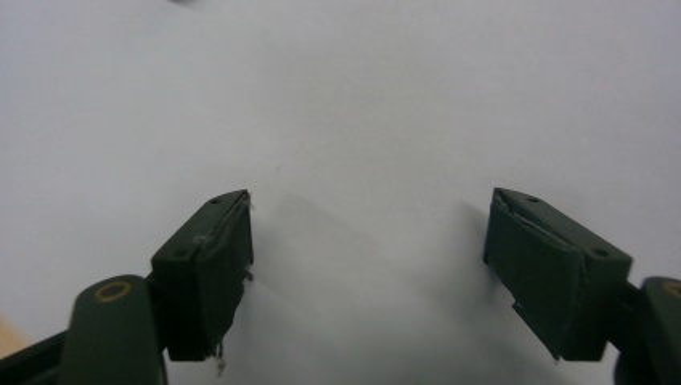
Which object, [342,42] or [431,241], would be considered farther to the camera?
[342,42]

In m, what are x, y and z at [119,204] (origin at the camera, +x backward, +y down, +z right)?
(-0.127, 0.005, -0.081)

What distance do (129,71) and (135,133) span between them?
2.9cm

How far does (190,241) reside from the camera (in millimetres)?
71

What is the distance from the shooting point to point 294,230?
0.406ft

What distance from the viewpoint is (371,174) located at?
12.8cm

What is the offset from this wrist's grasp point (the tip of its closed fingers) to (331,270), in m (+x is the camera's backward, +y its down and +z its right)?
(-0.008, 0.020, -0.012)

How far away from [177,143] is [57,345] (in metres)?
0.09

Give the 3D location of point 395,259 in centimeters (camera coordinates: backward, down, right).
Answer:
(-12.1, 2.3, 1.9)

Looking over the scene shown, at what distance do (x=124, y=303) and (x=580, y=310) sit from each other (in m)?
0.08

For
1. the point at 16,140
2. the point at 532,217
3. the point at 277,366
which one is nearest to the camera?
the point at 532,217

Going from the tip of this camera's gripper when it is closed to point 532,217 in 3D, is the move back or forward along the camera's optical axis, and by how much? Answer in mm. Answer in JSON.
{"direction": "back", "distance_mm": 32}

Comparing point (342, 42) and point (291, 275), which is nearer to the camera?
point (291, 275)

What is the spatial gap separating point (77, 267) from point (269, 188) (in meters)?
0.07

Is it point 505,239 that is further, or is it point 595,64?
point 595,64

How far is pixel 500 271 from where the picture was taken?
91 millimetres

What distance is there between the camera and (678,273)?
119mm

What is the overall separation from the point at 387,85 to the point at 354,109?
0.02 meters

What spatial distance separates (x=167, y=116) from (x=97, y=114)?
2.8 cm

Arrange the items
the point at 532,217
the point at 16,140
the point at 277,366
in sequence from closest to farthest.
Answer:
the point at 532,217 → the point at 277,366 → the point at 16,140

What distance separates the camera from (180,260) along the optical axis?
0.07 meters

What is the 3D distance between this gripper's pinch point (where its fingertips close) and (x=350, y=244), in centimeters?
1.6

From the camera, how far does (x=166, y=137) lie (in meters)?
0.13

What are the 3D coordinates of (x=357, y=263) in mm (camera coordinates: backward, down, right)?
(-120, 25, 6)

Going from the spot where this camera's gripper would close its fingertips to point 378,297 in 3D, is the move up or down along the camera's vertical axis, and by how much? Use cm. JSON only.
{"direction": "down", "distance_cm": 2.9}

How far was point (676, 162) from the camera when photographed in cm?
12.8

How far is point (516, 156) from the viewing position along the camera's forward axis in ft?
0.42
